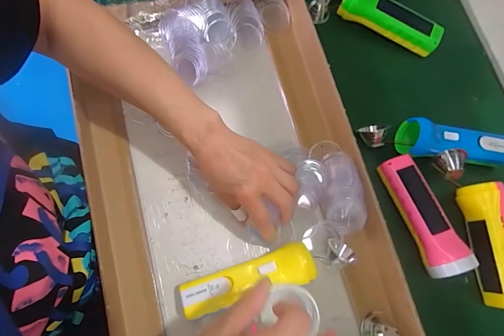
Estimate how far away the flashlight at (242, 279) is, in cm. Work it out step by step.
Edges: (179, 300), (314, 259)
Physical span ≈ 16.7 cm
Apparent span = √((314 - 179)² + (300 - 259)²) = 141 px
Focal length ≈ 290 px
Depth = focal length × physical span / apparent span = 290 × 16.7 / 141 = 34.3 cm
